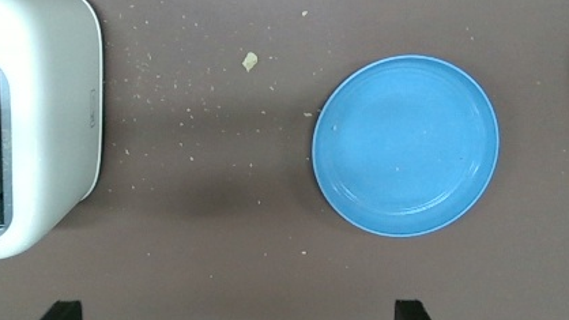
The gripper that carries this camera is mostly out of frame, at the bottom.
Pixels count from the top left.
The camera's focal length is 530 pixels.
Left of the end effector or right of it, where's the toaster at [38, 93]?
Left.

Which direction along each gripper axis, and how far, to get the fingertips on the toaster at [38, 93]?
17.2 centimeters to the left, then 5.5 centimeters up, then 24.5 centimeters forward.

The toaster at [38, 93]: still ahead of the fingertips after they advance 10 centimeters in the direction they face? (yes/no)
Yes.

